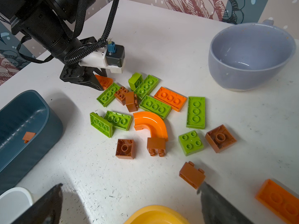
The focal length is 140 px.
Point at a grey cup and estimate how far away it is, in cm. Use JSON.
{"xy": [251, 54], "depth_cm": 28.0}
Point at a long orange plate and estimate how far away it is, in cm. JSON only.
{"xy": [294, 209], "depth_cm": 17.6}
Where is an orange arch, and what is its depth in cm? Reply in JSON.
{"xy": [150, 125], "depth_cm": 28.4}
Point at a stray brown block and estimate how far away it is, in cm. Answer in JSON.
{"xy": [191, 174], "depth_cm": 20.7}
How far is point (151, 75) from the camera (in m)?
0.367
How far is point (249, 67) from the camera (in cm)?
29.0
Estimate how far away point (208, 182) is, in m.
0.222
